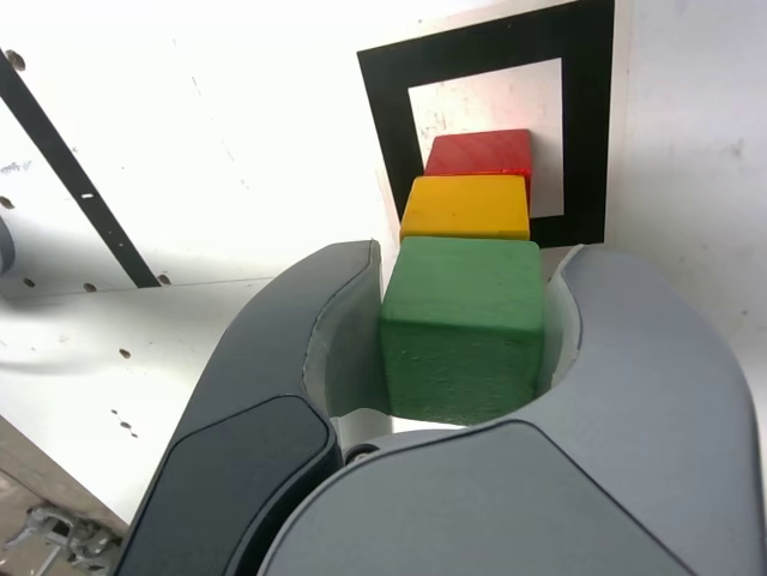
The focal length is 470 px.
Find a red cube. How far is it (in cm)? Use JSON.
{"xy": [501, 150], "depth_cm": 18.7}
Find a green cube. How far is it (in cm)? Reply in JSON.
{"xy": [461, 311], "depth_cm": 11.2}
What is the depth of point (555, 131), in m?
0.197
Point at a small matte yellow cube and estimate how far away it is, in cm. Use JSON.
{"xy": [457, 207], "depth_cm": 15.6}
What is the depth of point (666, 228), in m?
0.215
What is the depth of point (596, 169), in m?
0.204
